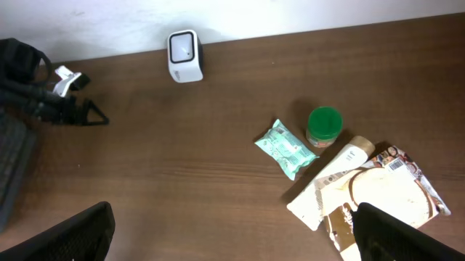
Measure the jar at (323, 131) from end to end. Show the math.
Physical size ≈ 9.0 cm
Edges: (320, 147), (328, 106)
Size in pixels = √((328 − 320)² + (147 − 106)²) = 42 px
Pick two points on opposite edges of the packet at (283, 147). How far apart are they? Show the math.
Physical size ≈ 11.0 cm
Edges: (268, 132), (302, 166)
Size in pixels = √((302 − 268)² + (166 − 132)²) = 48 px
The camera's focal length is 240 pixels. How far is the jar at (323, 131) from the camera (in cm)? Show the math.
Depth = focal length × physical size ÷ size in pixels = 240 × 9.0 ÷ 42 = 51.4 cm
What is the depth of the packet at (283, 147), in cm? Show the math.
Depth = focal length × physical size ÷ size in pixels = 240 × 11.0 ÷ 48 = 55.0 cm
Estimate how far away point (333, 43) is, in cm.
64.1
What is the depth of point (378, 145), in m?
0.514
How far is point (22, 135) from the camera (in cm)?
70.8
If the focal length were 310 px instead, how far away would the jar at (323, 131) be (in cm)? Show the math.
Depth = focal length × physical size ÷ size in pixels = 310 × 9.0 ÷ 42 = 66.4 cm
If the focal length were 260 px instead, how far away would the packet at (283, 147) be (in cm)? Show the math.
Depth = focal length × physical size ÷ size in pixels = 260 × 11.0 ÷ 48 = 59.6 cm
